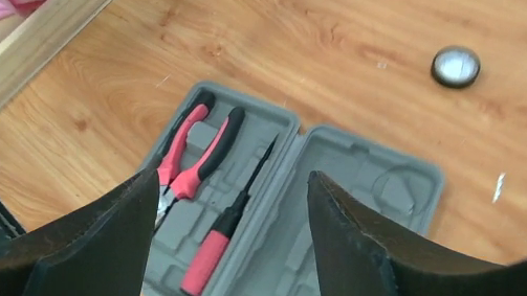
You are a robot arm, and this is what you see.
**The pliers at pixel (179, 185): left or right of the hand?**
Left

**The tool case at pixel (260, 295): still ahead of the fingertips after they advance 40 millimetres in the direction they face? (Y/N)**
N

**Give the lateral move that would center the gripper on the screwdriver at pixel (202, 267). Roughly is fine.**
32 millimetres left

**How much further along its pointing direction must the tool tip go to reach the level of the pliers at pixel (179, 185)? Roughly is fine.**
119 millimetres

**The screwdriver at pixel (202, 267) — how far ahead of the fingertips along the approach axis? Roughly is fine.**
46 millimetres

